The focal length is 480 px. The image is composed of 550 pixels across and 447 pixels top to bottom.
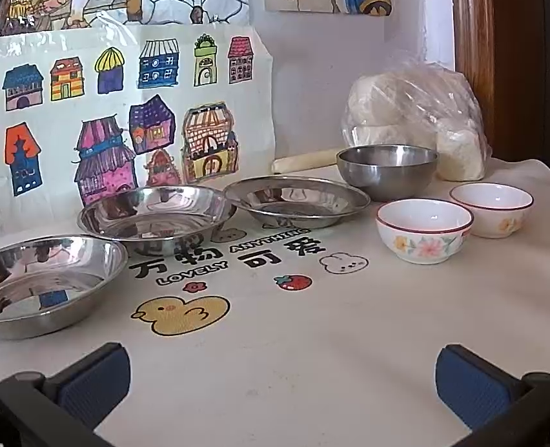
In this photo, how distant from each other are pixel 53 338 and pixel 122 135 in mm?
309

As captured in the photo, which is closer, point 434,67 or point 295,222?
point 295,222

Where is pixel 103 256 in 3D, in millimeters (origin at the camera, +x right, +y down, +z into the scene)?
(-145, 28, 387)

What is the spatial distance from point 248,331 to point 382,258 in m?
0.156

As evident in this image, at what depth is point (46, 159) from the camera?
512mm

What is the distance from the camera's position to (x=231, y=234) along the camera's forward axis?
49.6cm

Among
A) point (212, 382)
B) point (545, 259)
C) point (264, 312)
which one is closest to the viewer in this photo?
point (212, 382)

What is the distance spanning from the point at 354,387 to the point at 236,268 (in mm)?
186

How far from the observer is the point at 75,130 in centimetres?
52.3

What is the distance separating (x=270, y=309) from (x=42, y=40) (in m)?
0.397

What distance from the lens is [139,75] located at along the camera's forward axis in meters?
0.547

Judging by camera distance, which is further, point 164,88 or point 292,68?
point 292,68

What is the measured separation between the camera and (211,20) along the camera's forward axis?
1.905 feet

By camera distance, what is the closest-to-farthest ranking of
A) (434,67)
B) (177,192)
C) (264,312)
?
(264,312), (177,192), (434,67)

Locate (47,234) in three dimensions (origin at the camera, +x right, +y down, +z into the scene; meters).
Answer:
(-0.260, 0.011, 0.503)

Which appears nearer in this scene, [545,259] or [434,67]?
[545,259]

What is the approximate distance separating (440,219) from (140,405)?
12.50 inches

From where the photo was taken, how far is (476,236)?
444 mm

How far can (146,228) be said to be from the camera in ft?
1.609

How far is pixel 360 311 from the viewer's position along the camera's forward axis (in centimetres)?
33.5

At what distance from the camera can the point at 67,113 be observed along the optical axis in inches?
20.18

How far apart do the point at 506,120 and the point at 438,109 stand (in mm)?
245

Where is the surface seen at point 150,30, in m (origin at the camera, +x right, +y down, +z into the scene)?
(-0.153, -0.236, 0.539)
